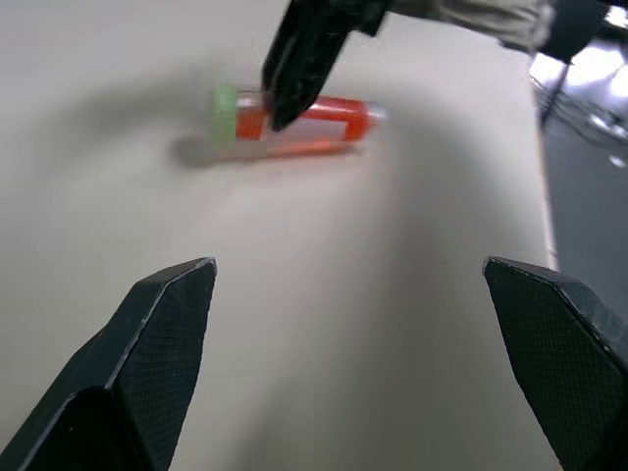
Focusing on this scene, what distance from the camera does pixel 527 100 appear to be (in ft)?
1.218

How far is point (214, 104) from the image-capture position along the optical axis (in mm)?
234

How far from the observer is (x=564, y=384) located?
0.068 metres

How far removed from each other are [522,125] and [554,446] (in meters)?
0.325

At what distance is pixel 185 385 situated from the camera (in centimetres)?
7.9

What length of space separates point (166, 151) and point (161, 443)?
20.7cm

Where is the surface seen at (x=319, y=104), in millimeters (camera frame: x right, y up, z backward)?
(4, 86, -253)

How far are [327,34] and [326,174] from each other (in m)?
0.079

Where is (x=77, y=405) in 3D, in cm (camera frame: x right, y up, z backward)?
(-3.3, -2.4, -5.3)

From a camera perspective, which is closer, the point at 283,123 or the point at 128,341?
the point at 128,341

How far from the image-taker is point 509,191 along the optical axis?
25.8 centimetres

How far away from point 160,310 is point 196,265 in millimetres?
21

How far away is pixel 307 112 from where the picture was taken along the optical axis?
0.823 ft

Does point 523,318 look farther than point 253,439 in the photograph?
No

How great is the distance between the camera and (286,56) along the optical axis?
0.213 m

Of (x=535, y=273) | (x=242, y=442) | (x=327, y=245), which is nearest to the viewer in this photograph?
(x=535, y=273)

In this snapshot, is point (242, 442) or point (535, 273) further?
point (242, 442)

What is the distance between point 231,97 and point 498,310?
198 mm

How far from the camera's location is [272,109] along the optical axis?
0.768 feet

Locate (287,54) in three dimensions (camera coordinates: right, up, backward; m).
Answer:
(-0.014, 0.100, -0.211)

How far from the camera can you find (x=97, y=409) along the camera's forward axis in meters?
0.055

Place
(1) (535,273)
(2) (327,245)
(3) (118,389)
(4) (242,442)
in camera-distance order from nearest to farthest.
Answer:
(3) (118,389) < (1) (535,273) < (4) (242,442) < (2) (327,245)

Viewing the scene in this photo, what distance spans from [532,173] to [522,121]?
0.084 meters
